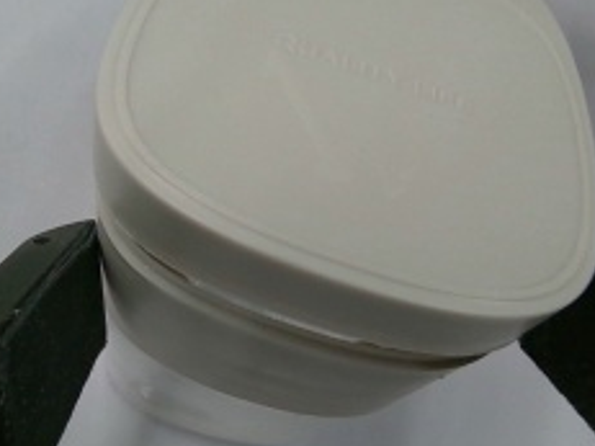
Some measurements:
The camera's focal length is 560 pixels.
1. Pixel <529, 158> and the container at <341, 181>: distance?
2.9 centimetres
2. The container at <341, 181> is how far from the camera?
7.0 centimetres
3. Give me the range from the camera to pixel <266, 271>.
6.4 centimetres
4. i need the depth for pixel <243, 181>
6.6 centimetres
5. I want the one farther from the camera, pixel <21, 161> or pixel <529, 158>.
pixel <21, 161>
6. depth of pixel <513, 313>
6.9 centimetres
